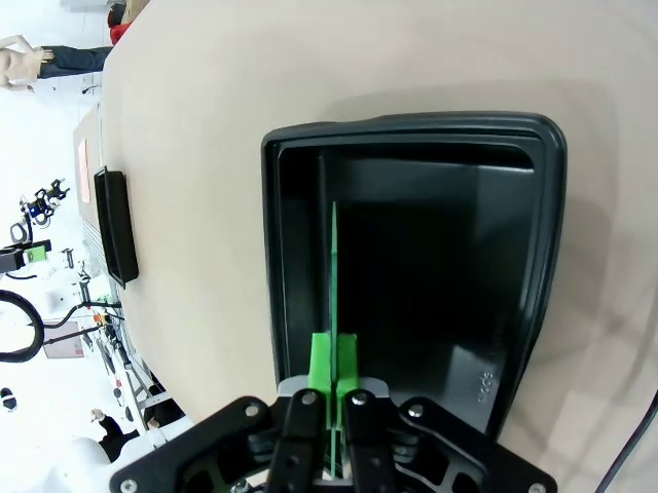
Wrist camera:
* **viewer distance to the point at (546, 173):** 3.5 inches.
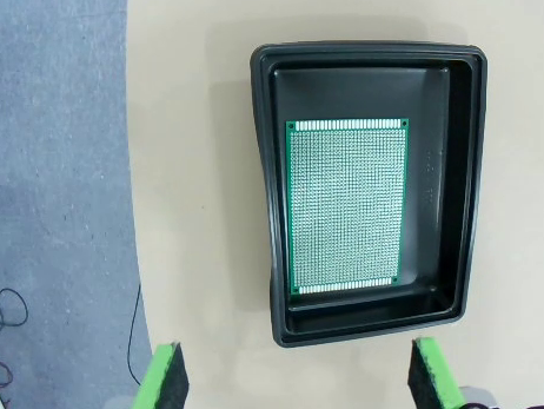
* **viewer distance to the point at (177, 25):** 9.2 inches.
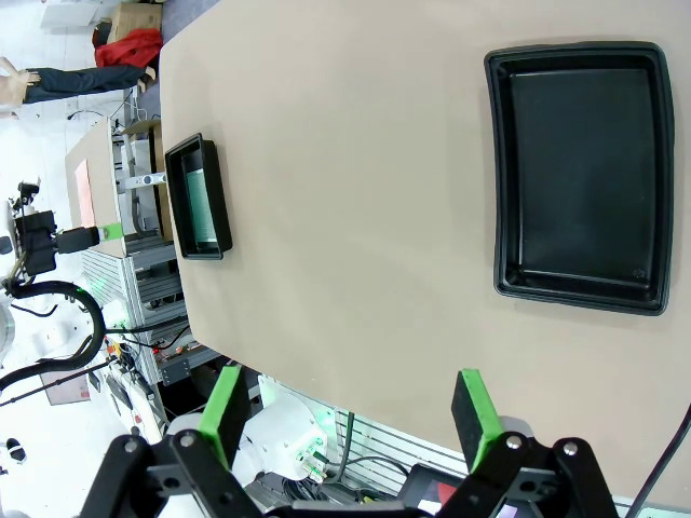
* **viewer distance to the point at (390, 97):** 13.4 inches.
